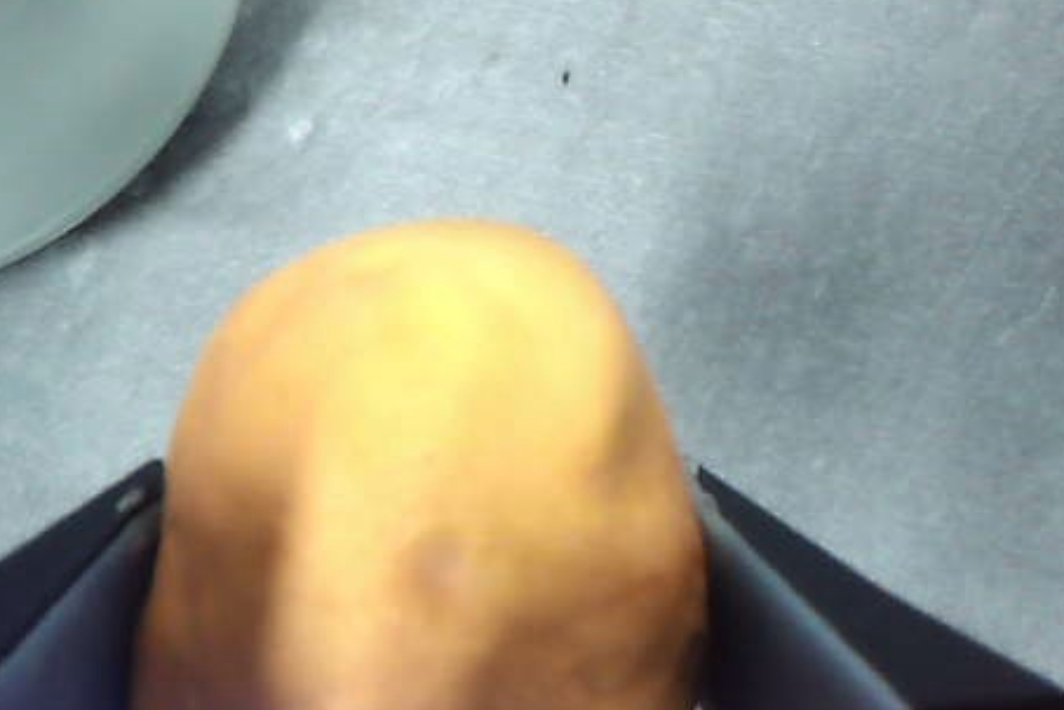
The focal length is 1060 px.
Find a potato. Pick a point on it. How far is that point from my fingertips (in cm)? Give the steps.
Where the fingertips would meet: pixel (419, 488), depth ≈ 13.4 cm
Potato: pixel (426, 431), depth ≈ 9.1 cm
Forward = object depth - fingertip depth = 9.1 - 13.4 = -4.3 cm
Right of the fingertips ≈ 0.1 cm
Down from the fingertips ≈ -1.3 cm
Straight-line distance = √(forward² + right² + down²) = √((-4.3)² + 0.1² + (-1.3)²) = 4.5 cm
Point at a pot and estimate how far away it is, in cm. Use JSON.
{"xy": [5, 76], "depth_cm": 25.1}
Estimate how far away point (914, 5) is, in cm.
32.4
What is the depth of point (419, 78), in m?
0.343
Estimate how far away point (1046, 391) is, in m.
0.294
